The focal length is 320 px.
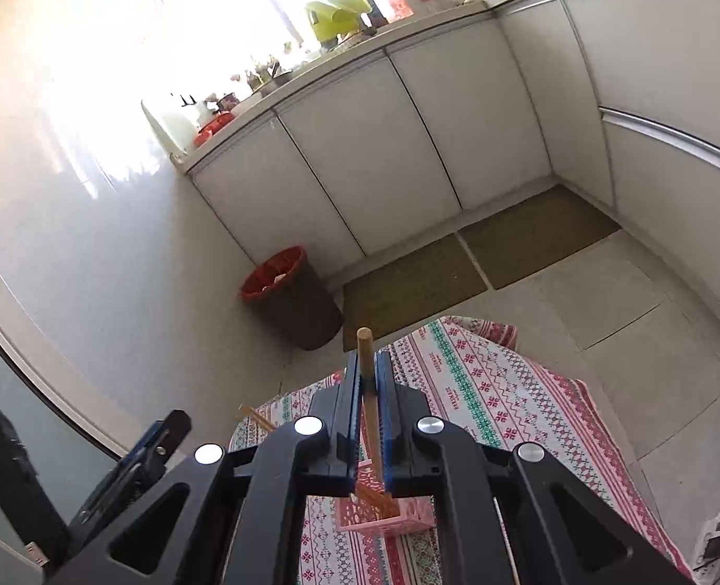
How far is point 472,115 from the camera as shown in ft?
2.98

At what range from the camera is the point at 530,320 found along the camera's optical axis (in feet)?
2.45

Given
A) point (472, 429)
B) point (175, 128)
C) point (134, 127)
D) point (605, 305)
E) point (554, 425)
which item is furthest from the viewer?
point (175, 128)

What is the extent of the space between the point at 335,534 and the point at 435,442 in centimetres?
40.8

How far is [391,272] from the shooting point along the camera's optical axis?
4.054ft

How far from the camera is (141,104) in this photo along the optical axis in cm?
82.3

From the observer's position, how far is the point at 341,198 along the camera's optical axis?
1.09 meters

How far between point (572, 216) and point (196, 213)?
1.31 meters

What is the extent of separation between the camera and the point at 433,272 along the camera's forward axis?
43.38 inches

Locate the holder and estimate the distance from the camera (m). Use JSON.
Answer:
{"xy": [402, 518], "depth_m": 0.243}

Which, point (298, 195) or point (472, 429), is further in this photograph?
point (298, 195)

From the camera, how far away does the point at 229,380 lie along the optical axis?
85.3 centimetres

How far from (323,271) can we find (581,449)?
111.4 cm

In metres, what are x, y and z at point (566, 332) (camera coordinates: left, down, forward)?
(-0.501, 0.101, 0.661)

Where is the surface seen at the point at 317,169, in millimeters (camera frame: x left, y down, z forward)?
(146, -414, 1023)

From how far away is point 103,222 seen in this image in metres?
0.61

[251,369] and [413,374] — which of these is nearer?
[413,374]

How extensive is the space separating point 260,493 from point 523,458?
5.9 cm
